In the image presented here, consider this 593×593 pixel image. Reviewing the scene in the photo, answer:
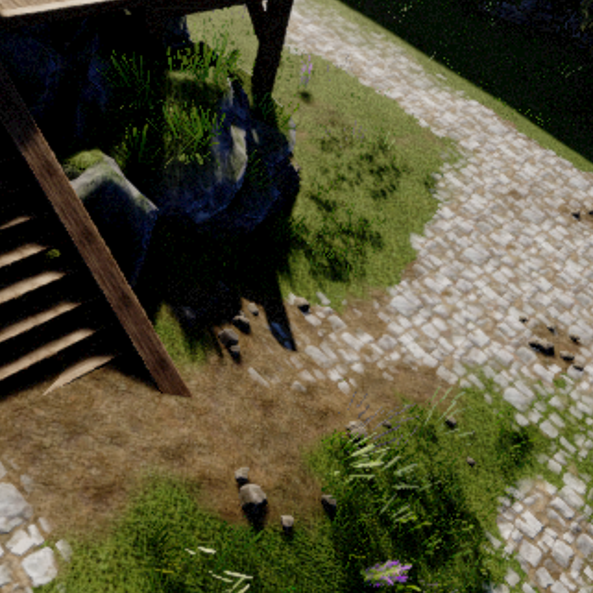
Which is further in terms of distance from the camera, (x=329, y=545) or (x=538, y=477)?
(x=538, y=477)

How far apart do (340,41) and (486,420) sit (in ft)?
46.3

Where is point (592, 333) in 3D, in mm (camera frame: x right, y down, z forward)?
(6196, 913, 13098)

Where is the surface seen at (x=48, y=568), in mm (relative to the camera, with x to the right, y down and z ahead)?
(-2398, 2631, 5206)

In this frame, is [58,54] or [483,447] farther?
[483,447]

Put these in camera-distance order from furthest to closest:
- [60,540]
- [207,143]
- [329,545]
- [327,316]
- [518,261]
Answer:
[518,261] > [327,316] > [207,143] > [329,545] > [60,540]

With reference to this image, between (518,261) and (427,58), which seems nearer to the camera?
(518,261)

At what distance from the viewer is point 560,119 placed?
2082 cm

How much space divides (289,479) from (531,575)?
4.14 metres

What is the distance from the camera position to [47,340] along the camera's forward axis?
22.4ft

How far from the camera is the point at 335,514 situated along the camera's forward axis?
305 inches

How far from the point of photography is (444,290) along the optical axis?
12.8 meters

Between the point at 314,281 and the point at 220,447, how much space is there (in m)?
5.34

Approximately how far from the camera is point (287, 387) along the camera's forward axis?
8910 millimetres

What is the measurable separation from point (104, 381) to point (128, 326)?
76cm

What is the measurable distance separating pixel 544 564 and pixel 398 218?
316 inches

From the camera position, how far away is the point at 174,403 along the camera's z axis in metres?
7.21

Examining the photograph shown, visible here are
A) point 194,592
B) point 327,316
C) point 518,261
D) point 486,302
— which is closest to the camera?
point 194,592

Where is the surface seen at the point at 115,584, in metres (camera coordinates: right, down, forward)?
(-1.81, 2.89, 5.40)

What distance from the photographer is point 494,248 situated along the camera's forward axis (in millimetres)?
14347

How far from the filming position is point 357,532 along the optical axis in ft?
25.8

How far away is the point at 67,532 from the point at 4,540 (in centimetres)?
59

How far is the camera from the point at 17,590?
4.96 m
